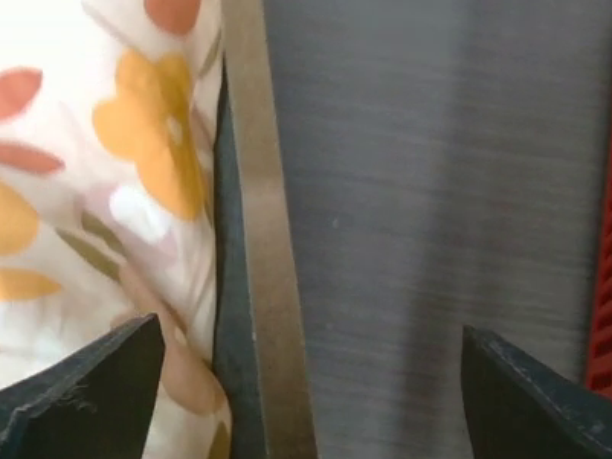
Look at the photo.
Judging by eye, point x=452, y=102 is 43.5 centimeters from the camera.
Judging by eye, point x=286, y=90 is 43.8 centimeters from the camera.
Judging by eye, point x=496, y=276 is 39.9 centimeters from the camera.
Judging by eye, point x=376, y=186 is 41.7 centimeters from the camera.
Judging by eye, point x=74, y=107 is 27.9 centimeters from the camera.
Judging by eye, point x=138, y=441 is 12.8 centimeters from the camera.
The camera is separated from point x=46, y=55 by 27.8 centimeters.
Going straight from point x=74, y=107 to point x=452, y=102 covers 25.0 centimeters.
